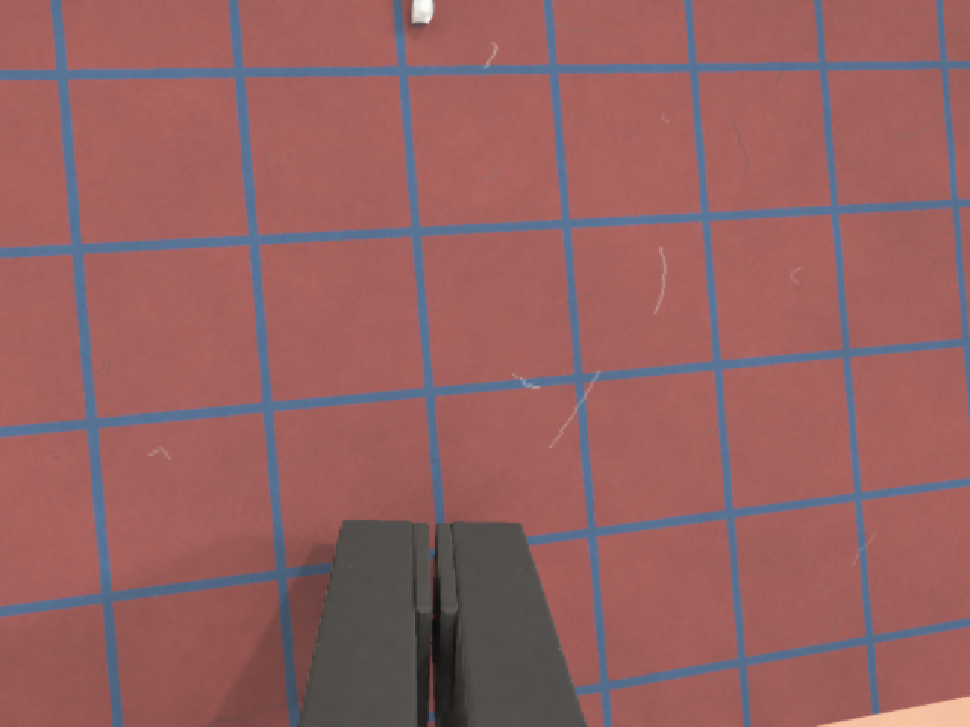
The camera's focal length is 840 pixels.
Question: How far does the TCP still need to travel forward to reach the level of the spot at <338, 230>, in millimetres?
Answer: The spot at <338, 230>: 24 millimetres.

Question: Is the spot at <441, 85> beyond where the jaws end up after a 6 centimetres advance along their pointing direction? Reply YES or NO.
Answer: NO

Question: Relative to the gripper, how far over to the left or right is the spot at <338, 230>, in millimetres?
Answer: Looks like 14 millimetres to the left.

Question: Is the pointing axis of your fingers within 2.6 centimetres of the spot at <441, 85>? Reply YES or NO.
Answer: NO

